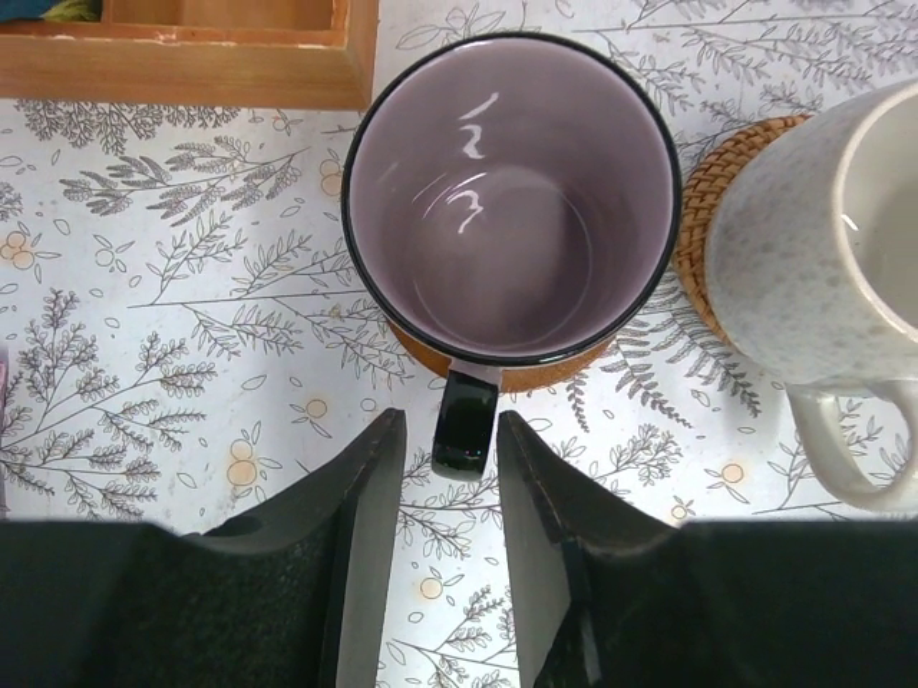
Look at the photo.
When the woven brown coaster @ <706, 187> and the pale lilac ceramic cup @ <511, 194> are compared by distance to the fingertips, the closer is the pale lilac ceramic cup.
To line up with the round brown wooden coaster @ <518, 379>, the gripper must shift right.
The approach depth from the fingertips to the round brown wooden coaster @ <518, 379> is about 5.4 cm.
The sideways correction needed to align the end effector with the speckled cream-white ceramic cup @ <811, 271> is 9.9 cm right.
